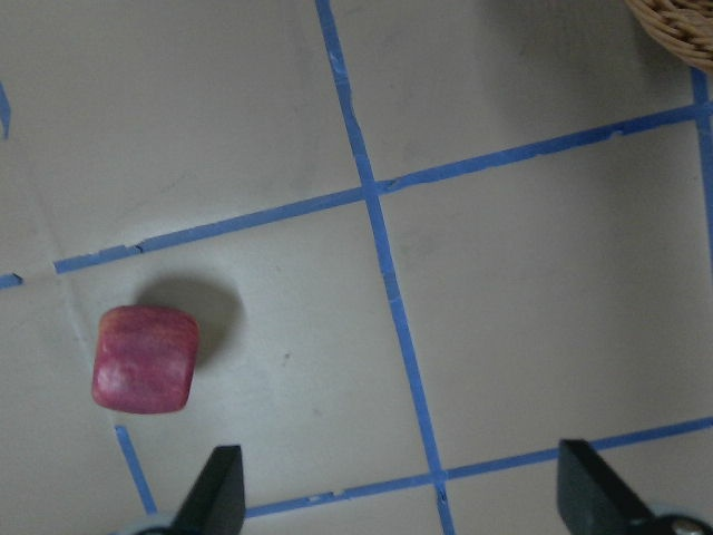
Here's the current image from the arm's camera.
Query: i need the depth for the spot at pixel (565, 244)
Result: Roughly 381 mm
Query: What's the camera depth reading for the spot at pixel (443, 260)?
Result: Roughly 386 mm
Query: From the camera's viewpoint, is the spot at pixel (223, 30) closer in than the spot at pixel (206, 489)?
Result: No
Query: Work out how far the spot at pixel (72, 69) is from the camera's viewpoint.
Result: Roughly 363 mm
